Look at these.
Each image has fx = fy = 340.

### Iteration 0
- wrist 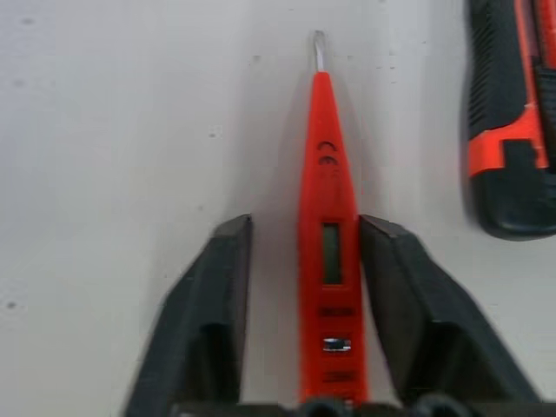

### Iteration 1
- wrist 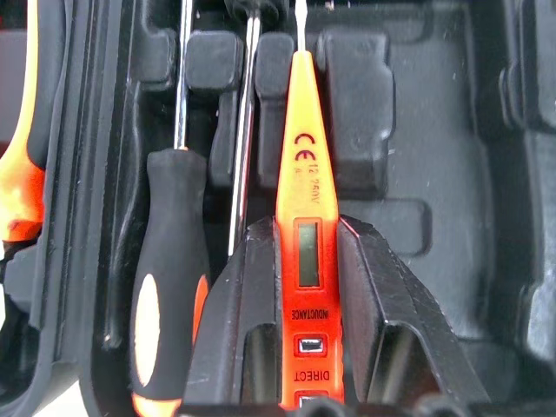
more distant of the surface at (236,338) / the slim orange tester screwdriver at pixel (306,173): The slim orange tester screwdriver at pixel (306,173)
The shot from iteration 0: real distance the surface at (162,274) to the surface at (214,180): 32 millimeters
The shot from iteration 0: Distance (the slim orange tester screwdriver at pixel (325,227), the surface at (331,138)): 29 millimeters
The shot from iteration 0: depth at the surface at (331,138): 109 millimeters
